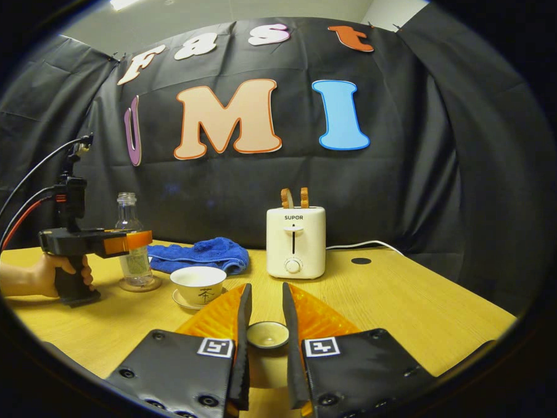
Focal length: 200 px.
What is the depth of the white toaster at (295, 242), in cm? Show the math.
True span: about 12.3 cm
Edges: (266, 242), (325, 242)
Apparent span = 325 - 266 = 59 px
Distance = focal length * true span / apparent span = 200 * 12.3 / 59 = 41.7 cm
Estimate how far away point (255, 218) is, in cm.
65.2
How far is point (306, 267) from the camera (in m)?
0.378
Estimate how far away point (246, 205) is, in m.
0.647
